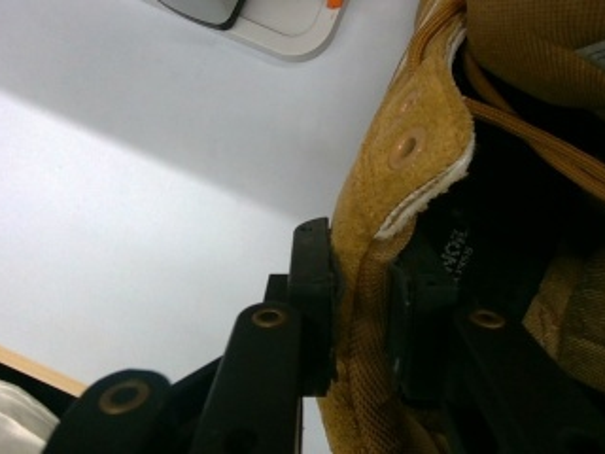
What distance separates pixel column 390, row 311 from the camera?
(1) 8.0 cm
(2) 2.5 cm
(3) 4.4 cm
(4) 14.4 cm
(1) 8.0 cm
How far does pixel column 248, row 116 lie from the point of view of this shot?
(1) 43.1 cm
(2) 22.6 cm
(2) 22.6 cm
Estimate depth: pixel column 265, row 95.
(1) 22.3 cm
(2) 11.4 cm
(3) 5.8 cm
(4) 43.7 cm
(1) 22.3 cm
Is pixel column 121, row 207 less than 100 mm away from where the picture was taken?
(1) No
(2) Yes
(1) No
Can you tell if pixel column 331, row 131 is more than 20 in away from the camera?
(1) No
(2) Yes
(1) No
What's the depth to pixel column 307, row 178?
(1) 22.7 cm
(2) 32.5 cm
(1) 22.7 cm
